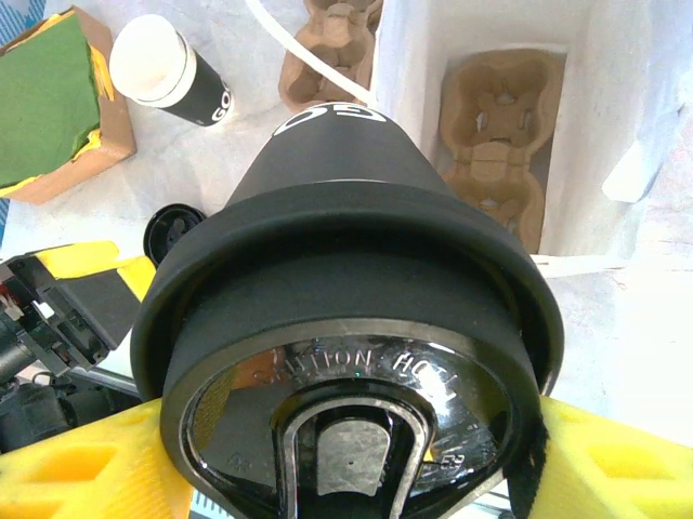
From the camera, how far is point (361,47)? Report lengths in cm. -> Somewhere near 45.6 cm.
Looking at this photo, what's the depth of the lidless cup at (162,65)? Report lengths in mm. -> Close to 444 mm.
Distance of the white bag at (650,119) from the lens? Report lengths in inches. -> 8.0 in from the camera.
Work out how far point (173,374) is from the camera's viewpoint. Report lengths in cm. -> Depth: 6.9 cm.
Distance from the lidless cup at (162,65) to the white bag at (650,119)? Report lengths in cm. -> Best guess: 43.6 cm.
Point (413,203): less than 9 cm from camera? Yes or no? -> Yes.
